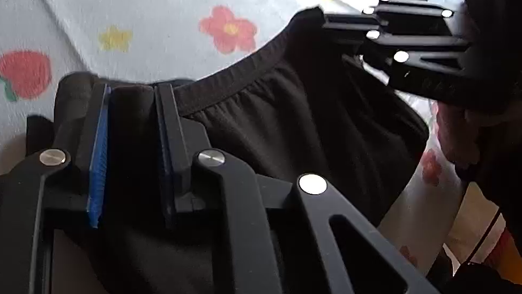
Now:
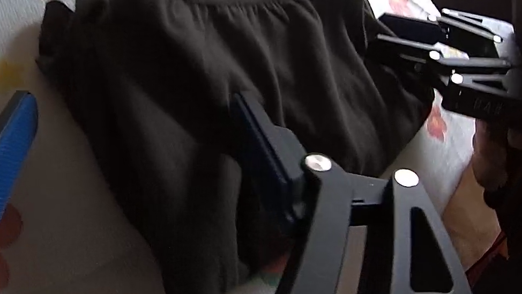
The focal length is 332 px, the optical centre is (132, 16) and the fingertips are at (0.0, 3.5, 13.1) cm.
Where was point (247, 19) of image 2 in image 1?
[229, 115]
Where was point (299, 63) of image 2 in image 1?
[295, 150]
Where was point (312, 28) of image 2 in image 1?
[296, 101]
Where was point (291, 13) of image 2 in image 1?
[275, 89]
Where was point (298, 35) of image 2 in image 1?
[286, 114]
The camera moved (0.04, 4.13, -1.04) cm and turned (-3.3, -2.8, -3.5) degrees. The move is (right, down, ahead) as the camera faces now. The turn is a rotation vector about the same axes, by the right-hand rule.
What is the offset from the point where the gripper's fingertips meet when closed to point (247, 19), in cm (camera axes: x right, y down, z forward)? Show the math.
Same point in image 1: (229, 115)
Lens distortion: too large to triangulate
Depth ~ 14.6 cm
Right of the camera ~ 5.3 cm
Down from the camera ~ 0.1 cm
From the fingertips = (right, down, depth) - fingertips = (5.3, 0.1, 14.6) - (0.0, 3.5, 13.1) = (5.3, -3.4, 1.5) cm
Between the fingers? no
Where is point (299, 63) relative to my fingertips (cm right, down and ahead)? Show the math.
Same point in image 1: (295, 150)
Lens distortion: too large to triangulate
Depth ~ 14.5 cm
Right of the camera ~ 8.1 cm
Down from the camera ~ 2.3 cm
From the fingertips = (right, down, depth) - fingertips = (8.1, 2.3, 14.5) - (0.0, 3.5, 13.1) = (8.1, -1.2, 1.4) cm
Between the fingers? no
